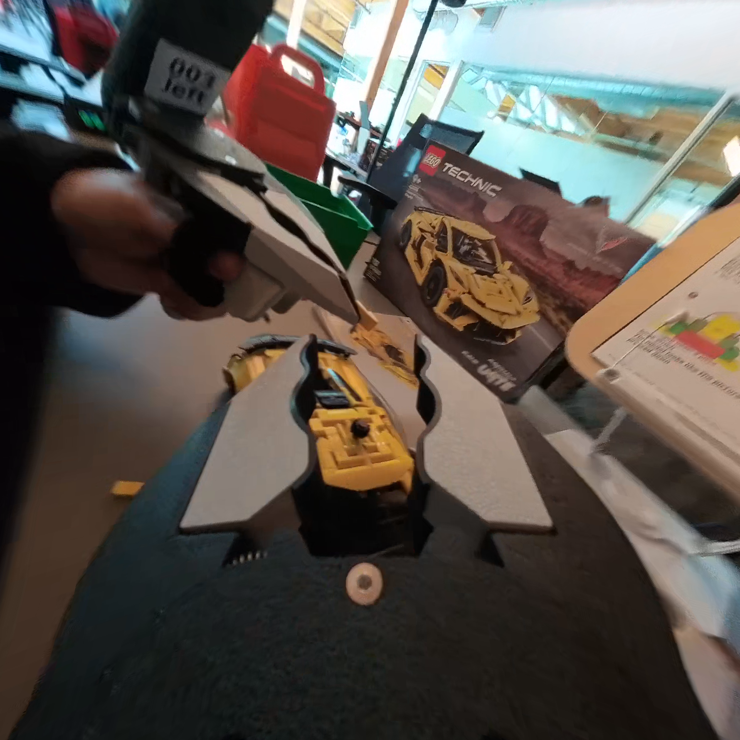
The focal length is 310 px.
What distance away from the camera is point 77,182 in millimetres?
157

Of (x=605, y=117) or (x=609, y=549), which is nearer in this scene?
(x=609, y=549)

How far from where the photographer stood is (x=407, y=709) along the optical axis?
38 mm

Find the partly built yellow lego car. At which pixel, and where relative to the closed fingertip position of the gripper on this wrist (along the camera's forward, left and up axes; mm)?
(352, 432), offset (46, 10, -55)

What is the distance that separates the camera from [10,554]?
0.149 m

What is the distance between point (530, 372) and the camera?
0.437 metres

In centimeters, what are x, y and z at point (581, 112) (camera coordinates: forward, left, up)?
(365.0, -248.1, 302.9)

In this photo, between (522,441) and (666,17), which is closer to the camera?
(522,441)

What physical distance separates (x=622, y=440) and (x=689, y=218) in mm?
2553

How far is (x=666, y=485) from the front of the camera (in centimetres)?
199.3

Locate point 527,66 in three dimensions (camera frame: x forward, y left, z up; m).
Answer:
(3.835, -1.945, 3.754)

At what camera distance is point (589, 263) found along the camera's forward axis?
382 millimetres

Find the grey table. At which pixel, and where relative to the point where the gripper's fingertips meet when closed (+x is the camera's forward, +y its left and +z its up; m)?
(120, 400), offset (0.079, 0.185, -0.038)

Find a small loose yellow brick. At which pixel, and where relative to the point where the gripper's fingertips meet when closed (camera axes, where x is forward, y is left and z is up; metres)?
(126,488), offset (0.033, 0.145, -0.086)

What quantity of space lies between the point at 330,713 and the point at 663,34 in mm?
4960

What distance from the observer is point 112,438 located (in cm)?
20.9

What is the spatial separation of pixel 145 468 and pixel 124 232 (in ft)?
0.470

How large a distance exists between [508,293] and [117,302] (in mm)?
448

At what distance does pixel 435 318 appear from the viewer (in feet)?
1.767

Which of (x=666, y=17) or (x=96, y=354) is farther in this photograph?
(x=666, y=17)
